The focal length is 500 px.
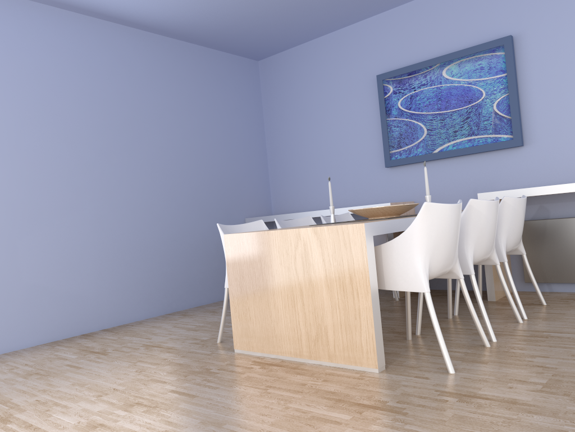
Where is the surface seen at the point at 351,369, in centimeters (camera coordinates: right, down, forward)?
(32, 76, 248)

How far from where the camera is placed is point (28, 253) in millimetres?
3796

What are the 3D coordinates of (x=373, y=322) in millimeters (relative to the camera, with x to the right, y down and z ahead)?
(409, 509, 2381)

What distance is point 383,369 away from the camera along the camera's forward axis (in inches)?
95.2

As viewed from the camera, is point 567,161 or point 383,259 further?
point 567,161

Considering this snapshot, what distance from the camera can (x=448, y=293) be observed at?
3362 millimetres

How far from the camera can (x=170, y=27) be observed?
4725mm

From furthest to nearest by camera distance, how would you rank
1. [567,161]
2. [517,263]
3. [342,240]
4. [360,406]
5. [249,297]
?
[517,263] → [567,161] → [249,297] → [342,240] → [360,406]

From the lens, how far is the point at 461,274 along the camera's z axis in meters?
2.68

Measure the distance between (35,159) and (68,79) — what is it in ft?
2.46

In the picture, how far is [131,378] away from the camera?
2670 mm

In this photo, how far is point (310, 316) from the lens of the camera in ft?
8.63

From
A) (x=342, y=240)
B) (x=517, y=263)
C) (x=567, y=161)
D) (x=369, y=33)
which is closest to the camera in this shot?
(x=342, y=240)

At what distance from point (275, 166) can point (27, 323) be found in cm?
311

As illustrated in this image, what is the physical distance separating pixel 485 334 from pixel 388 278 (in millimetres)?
852

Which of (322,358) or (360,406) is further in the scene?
(322,358)

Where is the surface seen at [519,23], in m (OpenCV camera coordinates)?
(1.89, -1.57, 4.05)

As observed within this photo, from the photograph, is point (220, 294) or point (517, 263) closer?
point (517, 263)

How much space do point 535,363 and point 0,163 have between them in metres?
3.72

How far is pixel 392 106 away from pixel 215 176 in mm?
1948

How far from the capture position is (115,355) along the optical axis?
10.6 ft

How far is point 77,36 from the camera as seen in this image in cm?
423

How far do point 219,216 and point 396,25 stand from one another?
2.59 meters
